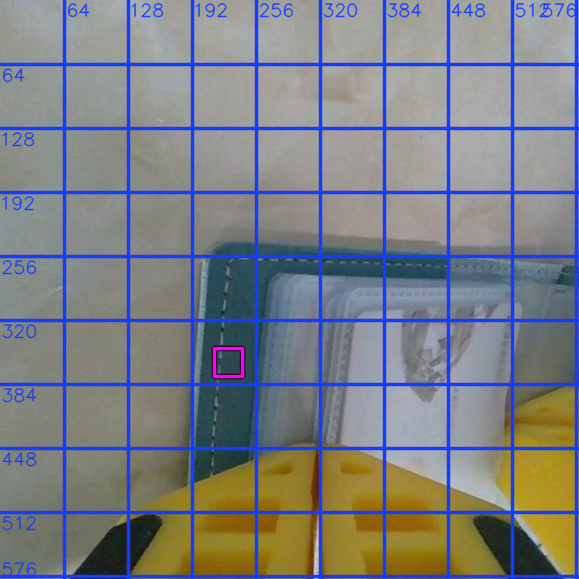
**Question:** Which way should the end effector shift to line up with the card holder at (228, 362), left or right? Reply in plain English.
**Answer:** Looks like left.

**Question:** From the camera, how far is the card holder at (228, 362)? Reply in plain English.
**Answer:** I'd say 0.085m.

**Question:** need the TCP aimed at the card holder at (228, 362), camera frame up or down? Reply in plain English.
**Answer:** Needs to go up.

